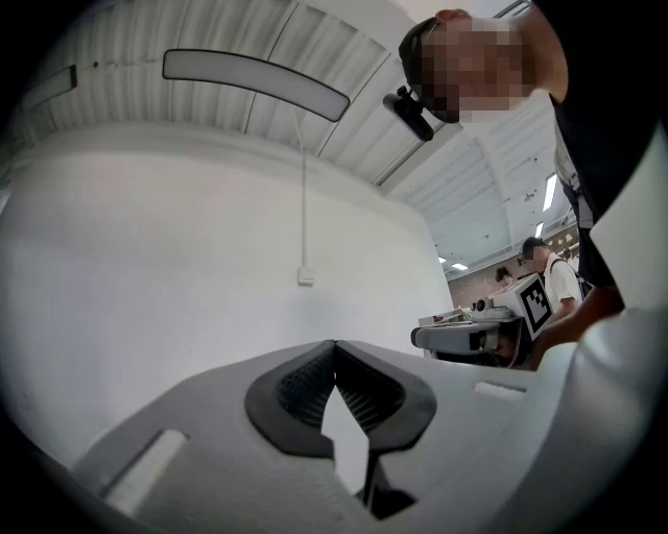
I'd like to know the distance between point (384, 259) and point (200, 233). Report lengths in cm.
Answer:
Roughly 130.2 centimeters in a straight line.
Compute the norm of the vector from the wall socket at pixel (305, 275) to point (315, 333). Report lengths in cm.
Answer:
Somewhere around 30.7 centimeters.
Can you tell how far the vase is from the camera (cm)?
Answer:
The camera can't see the vase from here.
